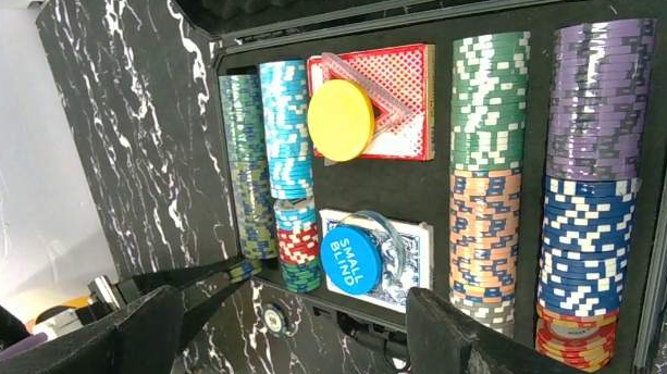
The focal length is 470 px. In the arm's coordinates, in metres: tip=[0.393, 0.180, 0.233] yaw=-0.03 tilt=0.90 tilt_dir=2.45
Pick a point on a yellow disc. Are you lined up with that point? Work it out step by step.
Yellow disc: at (342, 120)
Spot straight below the gripper: (495, 202)
Error right in the image ≈ -0.097 m
Error up in the image ≈ 0.035 m
Image right, in the arm's axes = (cos(yaw), sin(yaw)) = (cos(-0.03), sin(-0.03)) = (1.000, -0.030)
Image up, in the arm's axes = (-sin(yaw), cos(yaw)) = (0.030, 1.000)
Move = error right × image right + error up × image up = -0.097 × (1.000, -0.030) + 0.035 × (0.030, 1.000) = (-0.096, 0.038) m
Target = tip + move = (0.393, 0.180) + (-0.096, 0.038) = (0.297, 0.218) m
Distance to move = √((-0.096)² + 0.038²) = 0.103 m
Lined up (within 0.02 m)? 0.103 ≥ 0.02, so no
